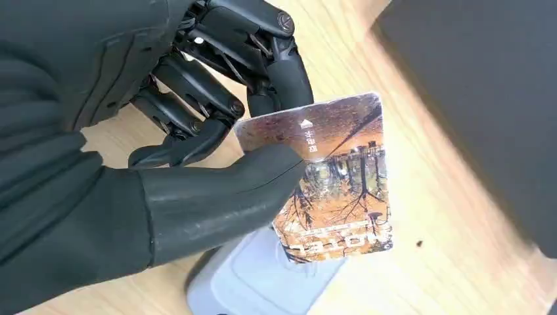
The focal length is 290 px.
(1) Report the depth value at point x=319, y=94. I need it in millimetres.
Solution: 237 millimetres.
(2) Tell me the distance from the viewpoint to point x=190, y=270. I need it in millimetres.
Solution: 214 millimetres.
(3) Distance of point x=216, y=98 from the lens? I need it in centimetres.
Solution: 15.7 centimetres.
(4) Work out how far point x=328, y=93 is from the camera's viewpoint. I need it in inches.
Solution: 9.5 inches.
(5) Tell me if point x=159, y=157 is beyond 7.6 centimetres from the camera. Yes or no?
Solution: Yes.
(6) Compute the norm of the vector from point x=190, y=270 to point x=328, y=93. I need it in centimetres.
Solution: 17.9 centimetres.
